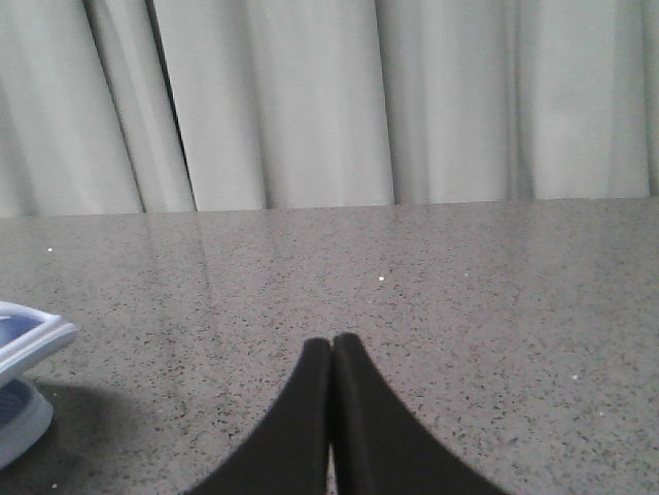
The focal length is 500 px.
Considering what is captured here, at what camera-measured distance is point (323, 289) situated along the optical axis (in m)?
0.436

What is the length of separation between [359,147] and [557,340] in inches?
13.86

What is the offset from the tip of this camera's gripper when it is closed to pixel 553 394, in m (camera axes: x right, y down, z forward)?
(0.125, 0.058, 0.172)

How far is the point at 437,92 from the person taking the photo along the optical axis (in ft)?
1.929

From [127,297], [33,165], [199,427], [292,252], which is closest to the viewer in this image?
[199,427]

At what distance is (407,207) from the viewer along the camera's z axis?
621 millimetres

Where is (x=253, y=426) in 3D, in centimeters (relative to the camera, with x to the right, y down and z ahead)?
(-4.5, 10.7, 28.7)

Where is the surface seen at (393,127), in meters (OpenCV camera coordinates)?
(0.074, -0.134, 0.619)

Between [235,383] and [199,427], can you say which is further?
[235,383]

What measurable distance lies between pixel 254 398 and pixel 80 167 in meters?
0.509

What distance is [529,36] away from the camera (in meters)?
0.570

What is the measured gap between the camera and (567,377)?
30.2 centimetres

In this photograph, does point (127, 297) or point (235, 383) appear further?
point (127, 297)

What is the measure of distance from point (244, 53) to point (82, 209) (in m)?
0.318

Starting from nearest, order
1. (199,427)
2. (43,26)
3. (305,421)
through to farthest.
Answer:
(305,421), (199,427), (43,26)

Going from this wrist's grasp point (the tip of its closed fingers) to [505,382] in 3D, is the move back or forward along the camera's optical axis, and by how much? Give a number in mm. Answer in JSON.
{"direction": "forward", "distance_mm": 185}

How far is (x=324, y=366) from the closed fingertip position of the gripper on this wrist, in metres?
0.022

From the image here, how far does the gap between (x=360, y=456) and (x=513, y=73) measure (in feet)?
1.982

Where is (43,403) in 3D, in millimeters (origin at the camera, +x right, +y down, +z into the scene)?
(-170, 98, 299)

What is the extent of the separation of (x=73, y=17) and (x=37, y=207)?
0.278 metres

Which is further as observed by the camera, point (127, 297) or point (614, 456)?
point (127, 297)

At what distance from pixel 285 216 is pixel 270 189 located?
2.36 inches

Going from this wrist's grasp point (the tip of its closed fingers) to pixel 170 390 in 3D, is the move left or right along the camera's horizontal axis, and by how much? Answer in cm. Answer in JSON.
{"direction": "left", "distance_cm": 10.5}

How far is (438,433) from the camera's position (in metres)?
0.269

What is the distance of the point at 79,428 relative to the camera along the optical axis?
298 mm

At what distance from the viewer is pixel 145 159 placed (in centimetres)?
66.8

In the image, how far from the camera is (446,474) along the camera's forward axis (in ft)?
0.209
